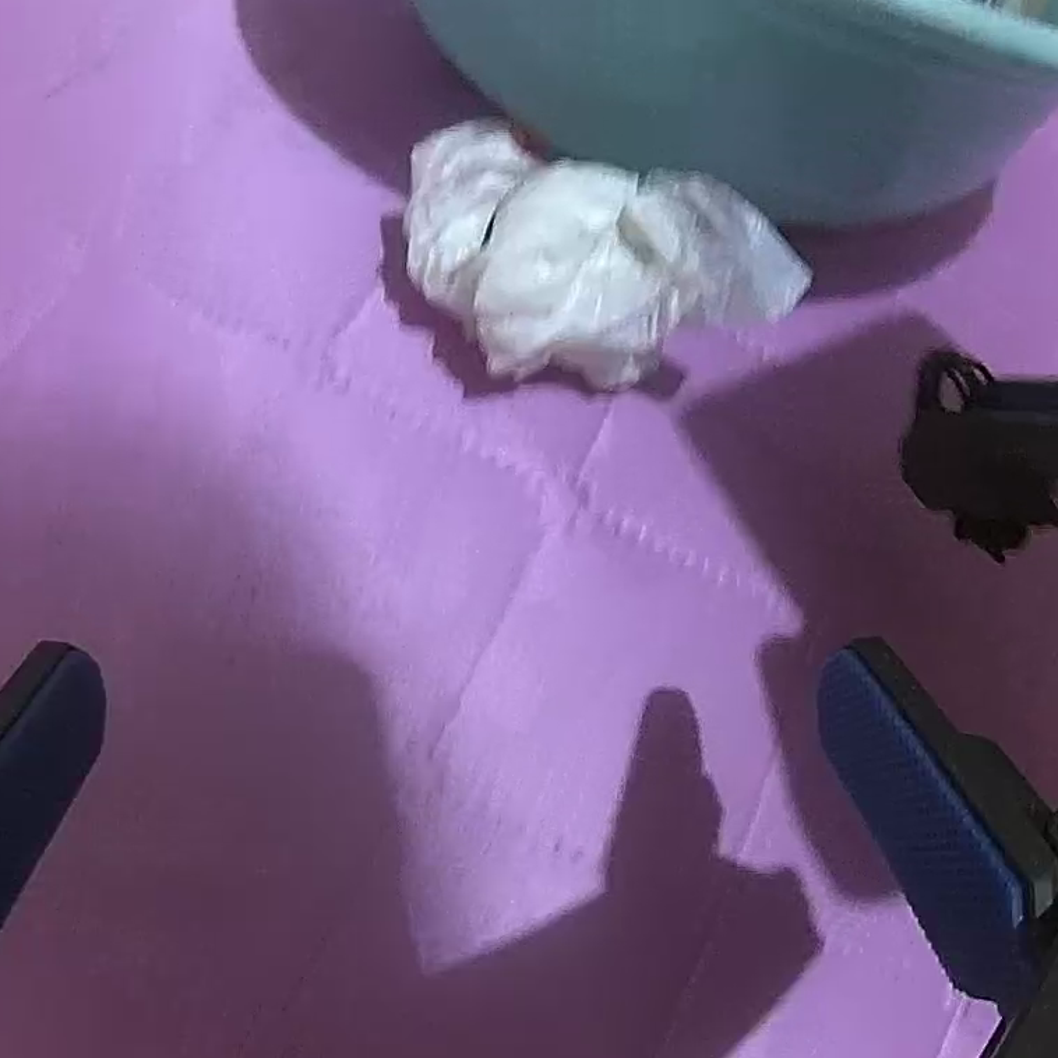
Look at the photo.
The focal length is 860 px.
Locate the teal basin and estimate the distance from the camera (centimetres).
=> [750, 108], 16 cm
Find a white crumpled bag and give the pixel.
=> [582, 254]
